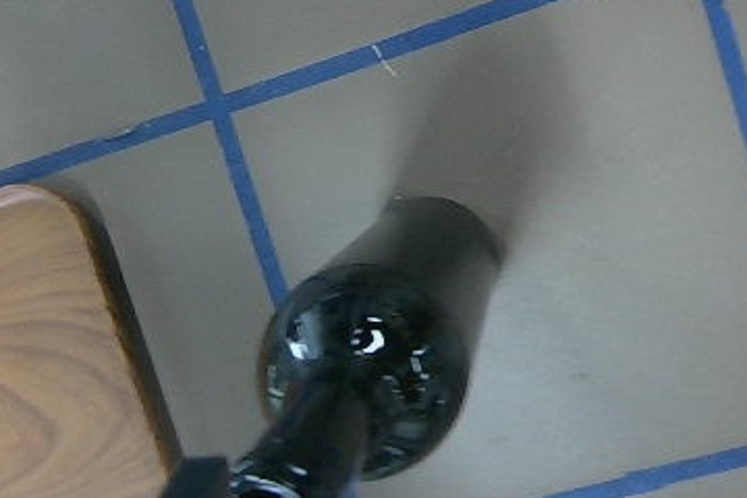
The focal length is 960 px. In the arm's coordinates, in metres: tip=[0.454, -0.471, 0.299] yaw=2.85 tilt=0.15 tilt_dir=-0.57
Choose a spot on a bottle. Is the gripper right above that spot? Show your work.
Bottle: pixel (370, 360)
Going straight down, the gripper lands at: (566, 208)
Gap right in the image ≈ -0.057 m
Gap up in the image ≈ -0.023 m
Image right, in the arm's axes = (cos(yaw), sin(yaw)) = (cos(2.85), sin(2.85)) = (-0.958, 0.287)
Image up, in the arm's axes = (-sin(yaw), cos(yaw)) = (-0.287, -0.958)
Move = gap right * image right + gap up * image up = -0.057 * (-0.958, 0.287) + (-0.023) * (-0.287, -0.958) = (0.061, 0.006) m
New position = tip + move = (0.454, -0.471) + (0.061, 0.006) = (0.515, -0.465) m
Length of the move = sqrt(0.061^2 + 0.006^2) = 0.061 m
Lined up (within 0.02 m)? 0.061 >= 0.02, so no
